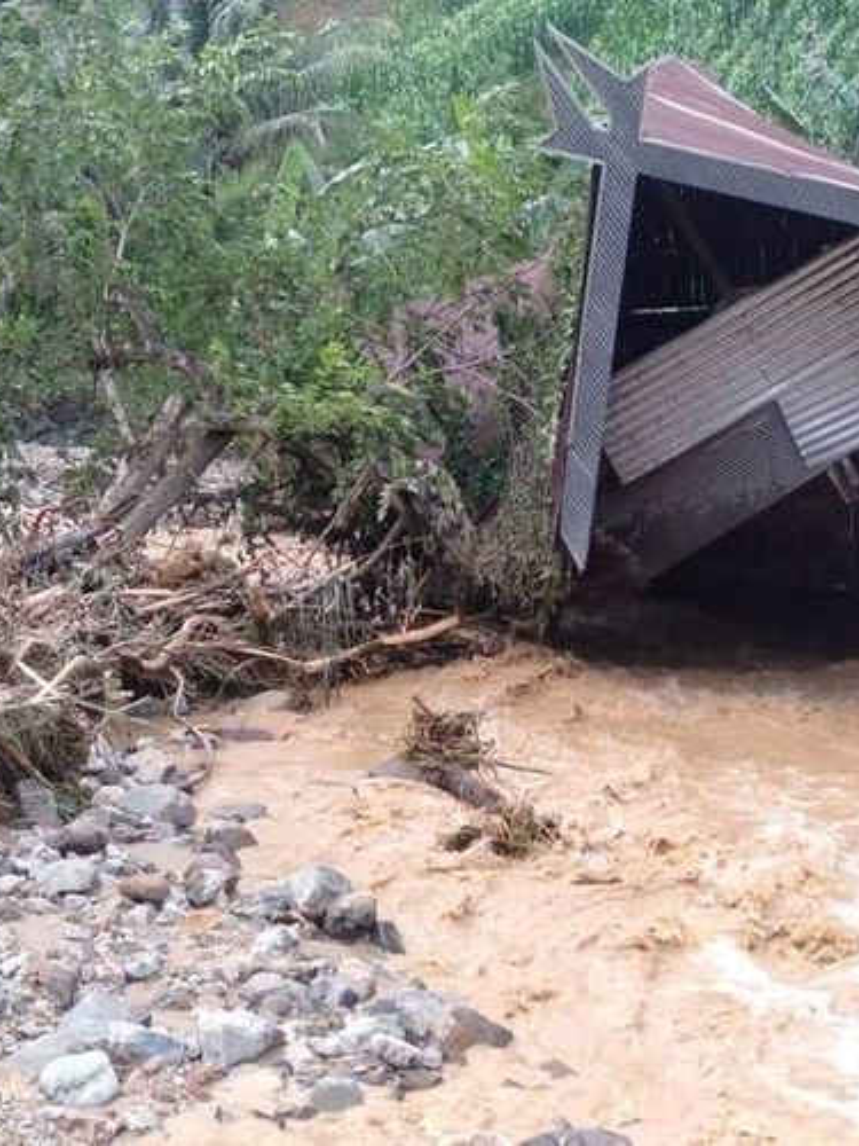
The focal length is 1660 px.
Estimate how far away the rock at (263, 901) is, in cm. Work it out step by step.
Edge pixels: (238, 906), (296, 906)
True size ≈ 17.5 cm
Size in the image = 296 - 238 = 58 px
Distance = focal length × true size / size in the image = 1660 × 17.5 / 58 = 500.9 cm
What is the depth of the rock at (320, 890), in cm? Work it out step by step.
Edge pixels: (295, 912), (340, 872)
True size ≈ 18.4 cm
Size in the image = √((340 - 295)² + (912 - 872)²) = 60 px
Distance = focal length × true size / size in the image = 1660 × 18.4 / 60 = 509.1 cm
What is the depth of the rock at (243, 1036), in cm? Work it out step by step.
Edge pixels: (194, 1038), (282, 1038)
True size ≈ 20.7 cm
Size in the image = 282 - 194 = 88 px
Distance = focal length × true size / size in the image = 1660 × 20.7 / 88 = 390.5 cm
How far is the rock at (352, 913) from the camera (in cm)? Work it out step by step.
Edge pixels: (320, 923), (378, 923)
True size ≈ 17.3 cm
Size in the image = 378 - 320 = 58 px
Distance = focal length × true size / size in the image = 1660 × 17.3 / 58 = 495.1 cm
